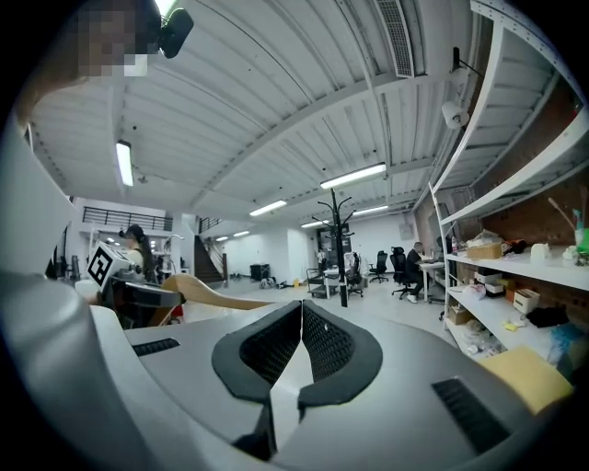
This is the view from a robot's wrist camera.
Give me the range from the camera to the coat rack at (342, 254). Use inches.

about 40.9 inches

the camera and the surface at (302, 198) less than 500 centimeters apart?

yes

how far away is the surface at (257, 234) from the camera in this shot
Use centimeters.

about 598.6 centimeters

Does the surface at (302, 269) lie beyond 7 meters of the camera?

no

